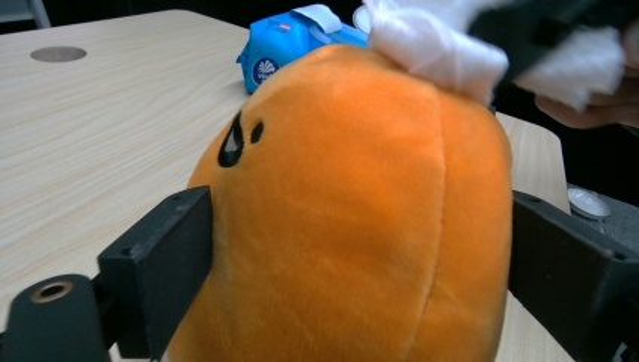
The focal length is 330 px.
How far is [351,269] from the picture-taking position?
0.065 m

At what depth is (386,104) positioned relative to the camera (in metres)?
0.069

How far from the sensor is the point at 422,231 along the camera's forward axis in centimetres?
6.4

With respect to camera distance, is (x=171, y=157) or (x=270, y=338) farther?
(x=171, y=157)

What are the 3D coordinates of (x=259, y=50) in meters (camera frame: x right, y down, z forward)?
(-0.055, -0.121, 0.303)

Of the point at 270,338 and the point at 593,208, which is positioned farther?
the point at 593,208

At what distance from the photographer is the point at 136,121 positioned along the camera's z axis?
0.273 metres

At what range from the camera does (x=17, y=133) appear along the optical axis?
9.46 inches

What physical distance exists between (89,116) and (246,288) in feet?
0.891

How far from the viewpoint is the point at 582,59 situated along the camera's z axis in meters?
0.087

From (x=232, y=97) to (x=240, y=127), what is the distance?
0.263 m

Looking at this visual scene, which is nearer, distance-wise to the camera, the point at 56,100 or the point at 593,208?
the point at 56,100

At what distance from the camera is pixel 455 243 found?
0.212 feet

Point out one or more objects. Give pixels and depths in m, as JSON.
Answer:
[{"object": "wipe", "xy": [430, 46], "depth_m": 0.083}, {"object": "toy", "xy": [354, 210], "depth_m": 0.066}]

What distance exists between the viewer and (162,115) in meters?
0.286

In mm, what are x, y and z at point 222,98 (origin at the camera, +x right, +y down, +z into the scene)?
(-97, -82, 325)

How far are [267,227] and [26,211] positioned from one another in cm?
19.6
